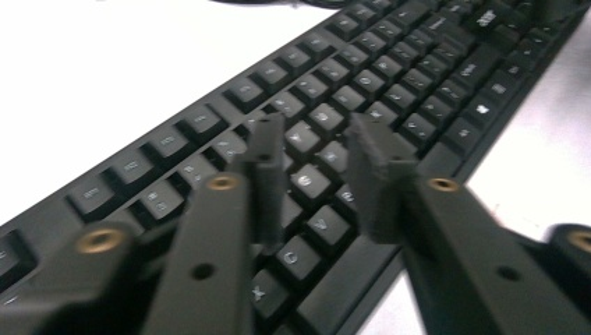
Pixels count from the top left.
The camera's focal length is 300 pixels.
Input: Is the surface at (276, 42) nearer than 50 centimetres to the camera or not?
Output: yep
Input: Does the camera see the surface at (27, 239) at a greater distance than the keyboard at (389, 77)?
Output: nope
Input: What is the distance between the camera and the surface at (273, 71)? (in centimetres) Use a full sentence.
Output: From where the picture was taken, the surface at (273, 71) is about 16.7 centimetres away.
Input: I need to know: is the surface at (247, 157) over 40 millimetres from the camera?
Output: yep
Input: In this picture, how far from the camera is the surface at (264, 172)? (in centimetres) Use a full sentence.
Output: From the lens, the surface at (264, 172) is about 8.0 centimetres away.
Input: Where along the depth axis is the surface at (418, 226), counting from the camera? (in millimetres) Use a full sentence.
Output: The distance between the lens and the surface at (418, 226) is 70 millimetres.
